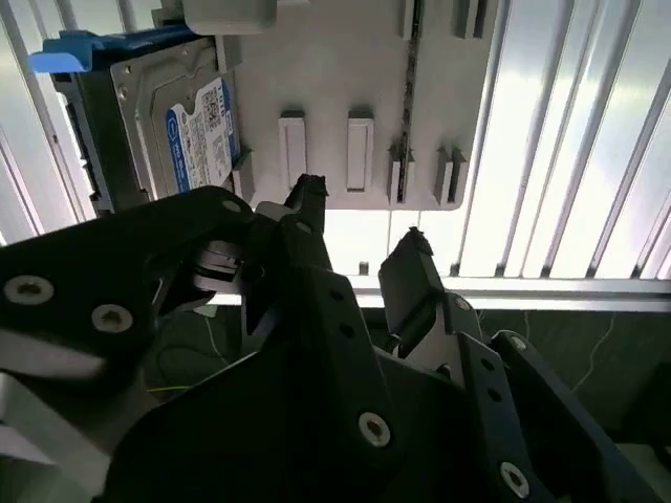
Input: Is the spot at (371,144) more in the foreground than the spot at (362,238)? Yes or no?
Output: Yes
Input: How far does the camera sit from the spot at (366,106)? Reply in plain English.
Output: 28.5cm, roughly.
Input: checking depth order, the spot at (79,195) or the spot at (186,321) nearer the camera? Reply in plain English.
Output: Closer: the spot at (79,195)
Input: How much distance separates the camera from the spot at (622,200)? Reply in plain English.
Output: Looks like 32.5cm.
Input: What depth would a depth sensor at the camera report for the spot at (503,425)? Reply in plain English.
Output: That's 7.6cm.
Input: Estimate how far the spot at (186,321) lies from the spot at (362,238) in the physical scene. Reply in plain English.
Output: That's roughly 127.3cm.
Input: how far the spot at (503,425) from the spot at (366,106)
Reply in plain English.
Output: Best guess: 24.6cm.
